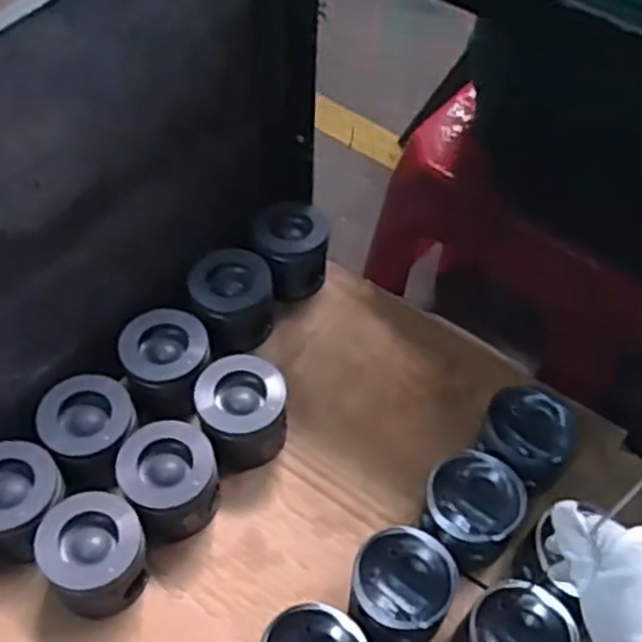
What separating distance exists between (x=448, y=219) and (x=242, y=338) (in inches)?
9.88

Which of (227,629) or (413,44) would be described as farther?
(413,44)

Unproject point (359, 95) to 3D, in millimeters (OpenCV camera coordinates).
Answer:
(58, -340, 1216)

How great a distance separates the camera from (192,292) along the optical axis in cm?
78.3

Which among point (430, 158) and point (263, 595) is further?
point (430, 158)

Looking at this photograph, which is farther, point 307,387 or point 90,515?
point 307,387

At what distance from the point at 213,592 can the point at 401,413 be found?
0.843ft

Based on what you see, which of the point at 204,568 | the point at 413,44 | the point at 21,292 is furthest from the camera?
the point at 413,44

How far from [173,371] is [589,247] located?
423 millimetres

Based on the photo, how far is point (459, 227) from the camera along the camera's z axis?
833mm

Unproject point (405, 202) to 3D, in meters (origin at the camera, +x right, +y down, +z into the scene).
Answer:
(0.089, -0.123, 0.835)

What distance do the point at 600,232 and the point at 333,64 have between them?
584 mm

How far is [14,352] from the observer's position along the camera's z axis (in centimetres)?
65.4

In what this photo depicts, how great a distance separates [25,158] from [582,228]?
0.507 metres

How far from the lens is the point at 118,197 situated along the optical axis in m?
0.658

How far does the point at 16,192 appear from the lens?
0.565m

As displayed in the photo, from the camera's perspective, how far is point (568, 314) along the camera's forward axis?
83.4 cm

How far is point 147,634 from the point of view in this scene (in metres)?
0.654

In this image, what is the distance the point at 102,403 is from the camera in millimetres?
717

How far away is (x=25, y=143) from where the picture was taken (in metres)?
0.550

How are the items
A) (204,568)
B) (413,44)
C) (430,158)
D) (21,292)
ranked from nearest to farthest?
(21,292) → (204,568) → (430,158) → (413,44)

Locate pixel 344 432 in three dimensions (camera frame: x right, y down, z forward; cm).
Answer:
(2.3, 11.3, 78.2)

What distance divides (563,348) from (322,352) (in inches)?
10.36
